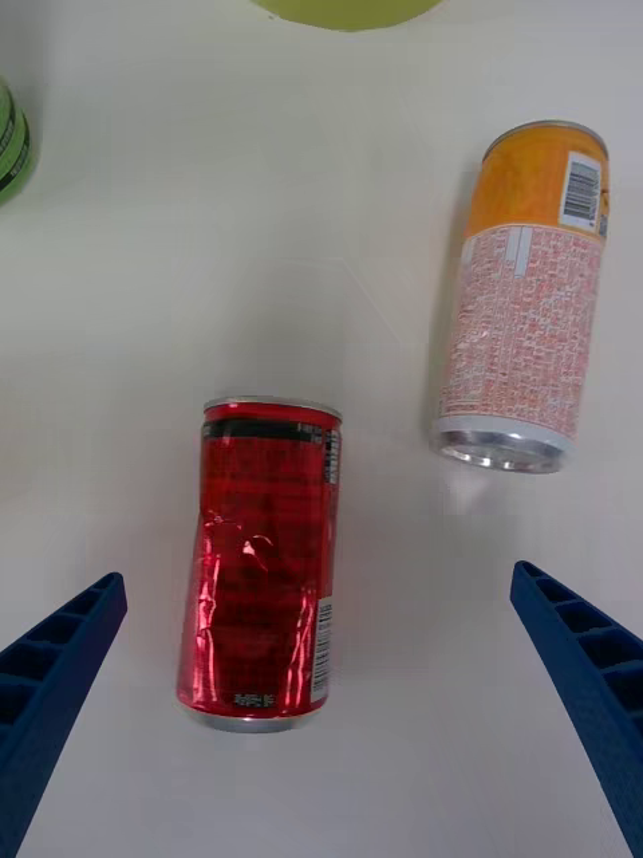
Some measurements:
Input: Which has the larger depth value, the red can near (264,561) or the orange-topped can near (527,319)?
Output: orange-topped can
